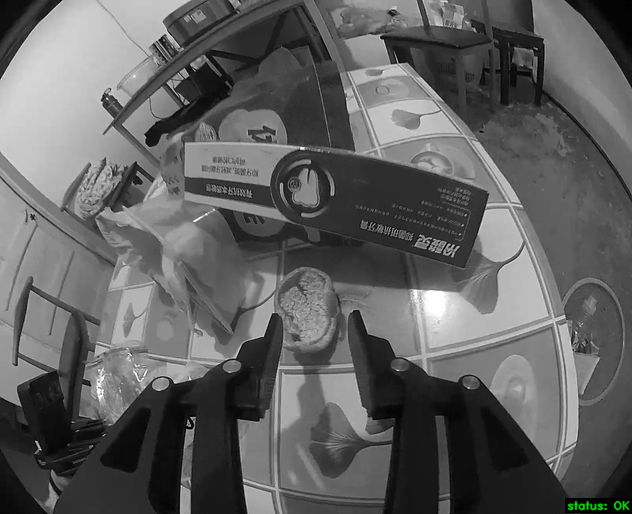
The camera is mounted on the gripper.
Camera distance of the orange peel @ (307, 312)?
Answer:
~152 mm
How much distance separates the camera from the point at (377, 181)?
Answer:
~119 mm
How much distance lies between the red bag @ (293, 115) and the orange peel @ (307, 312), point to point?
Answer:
~135 mm
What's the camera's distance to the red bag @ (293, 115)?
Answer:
~150 mm
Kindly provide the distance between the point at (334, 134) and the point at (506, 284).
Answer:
~154 mm
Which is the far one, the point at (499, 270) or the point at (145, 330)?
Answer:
The point at (145, 330)
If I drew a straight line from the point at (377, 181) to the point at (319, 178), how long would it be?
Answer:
~32 mm
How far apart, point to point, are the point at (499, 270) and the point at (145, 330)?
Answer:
~359 mm
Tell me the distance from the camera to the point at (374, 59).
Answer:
~1141 mm
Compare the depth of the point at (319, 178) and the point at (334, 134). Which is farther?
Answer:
The point at (334, 134)
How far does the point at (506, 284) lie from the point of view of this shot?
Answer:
~122 mm
